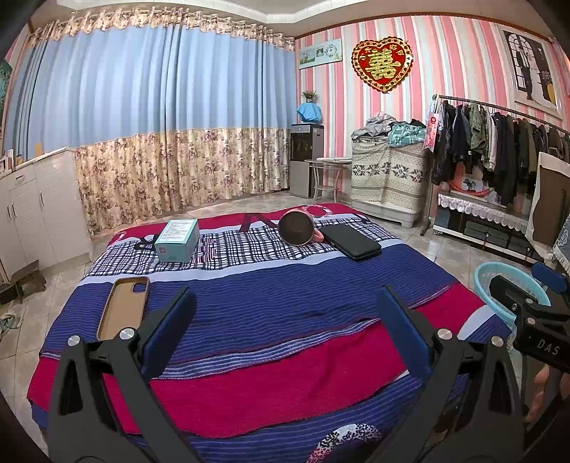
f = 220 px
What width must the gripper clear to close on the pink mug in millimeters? About 78 millimeters
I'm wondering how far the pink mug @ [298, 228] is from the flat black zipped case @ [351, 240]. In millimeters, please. About 119 millimeters
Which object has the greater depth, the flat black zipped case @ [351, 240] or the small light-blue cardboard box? The flat black zipped case
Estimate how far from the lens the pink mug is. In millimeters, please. About 471 millimeters
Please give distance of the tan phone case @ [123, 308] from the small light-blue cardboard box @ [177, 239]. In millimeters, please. About 175 millimeters
